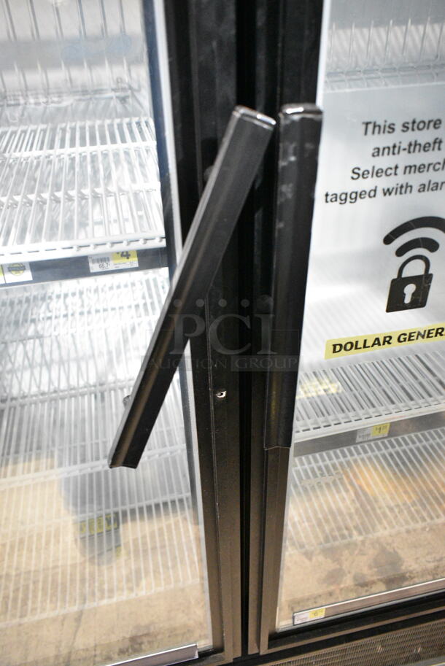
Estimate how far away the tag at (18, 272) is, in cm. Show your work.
Edges: (2, 275), (31, 273)
Physical span ≈ 3.1 cm
Span in pixels = √((31 − 2)² + (275 − 273)²) = 29 px
Focal length ≈ 500 px
Depth = focal length × physical span / span in pixels = 500 × 3.1 / 29 = 53.4 cm
